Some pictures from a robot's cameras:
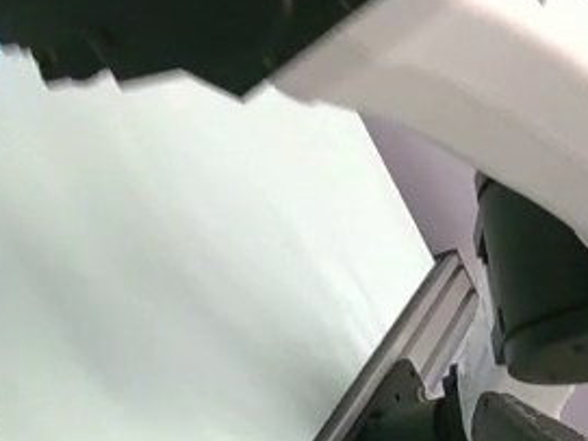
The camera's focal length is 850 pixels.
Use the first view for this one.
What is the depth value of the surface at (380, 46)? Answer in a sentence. It's about 196 mm away.
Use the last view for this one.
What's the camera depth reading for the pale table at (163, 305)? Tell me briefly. Roughly 532 mm from the viewpoint.
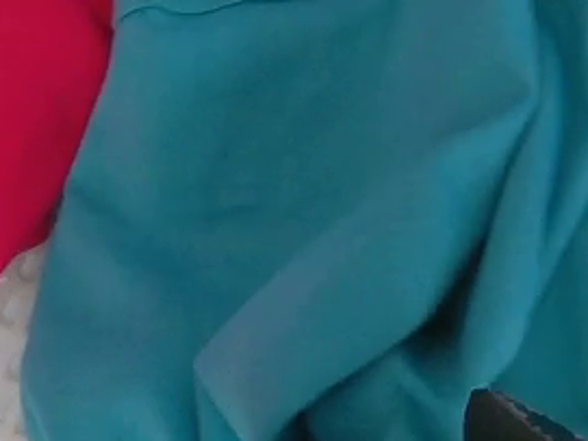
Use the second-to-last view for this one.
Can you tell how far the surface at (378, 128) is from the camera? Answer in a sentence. The camera is 893 mm from the surface at (378, 128).
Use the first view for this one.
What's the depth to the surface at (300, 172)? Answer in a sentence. That's 730 mm.
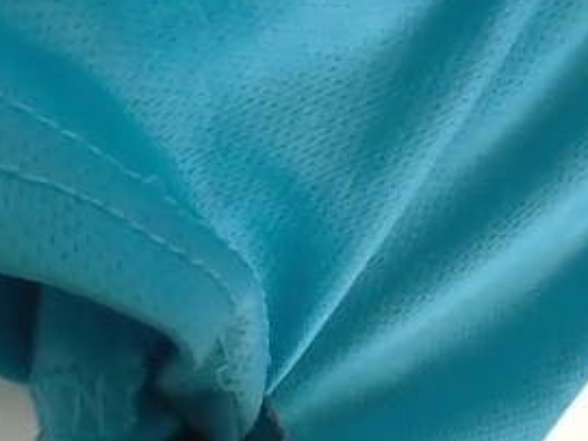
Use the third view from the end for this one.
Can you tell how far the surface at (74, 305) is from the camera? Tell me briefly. 472 mm, roughly.
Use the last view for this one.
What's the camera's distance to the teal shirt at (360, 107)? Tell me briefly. Depth: 123 mm.
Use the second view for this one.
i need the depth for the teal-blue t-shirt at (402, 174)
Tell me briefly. Maybe 177 mm.
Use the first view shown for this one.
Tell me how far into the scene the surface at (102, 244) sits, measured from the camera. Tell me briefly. Close to 508 mm.
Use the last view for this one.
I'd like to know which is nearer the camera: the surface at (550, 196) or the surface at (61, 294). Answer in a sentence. The surface at (61, 294) is closer to the camera.
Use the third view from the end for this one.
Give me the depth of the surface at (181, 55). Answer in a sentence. The depth is 169 mm.
